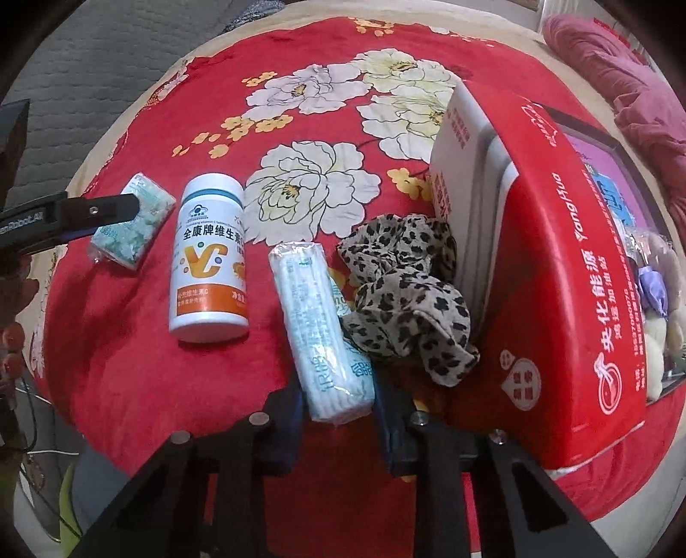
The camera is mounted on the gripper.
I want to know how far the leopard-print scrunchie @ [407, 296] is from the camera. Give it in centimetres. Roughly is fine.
9 centimetres from the camera.
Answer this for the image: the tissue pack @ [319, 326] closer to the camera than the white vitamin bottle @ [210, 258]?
yes
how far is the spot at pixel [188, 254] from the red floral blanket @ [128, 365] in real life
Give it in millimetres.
Around 106 millimetres.
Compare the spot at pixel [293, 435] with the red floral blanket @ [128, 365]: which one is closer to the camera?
Going with the spot at pixel [293, 435].
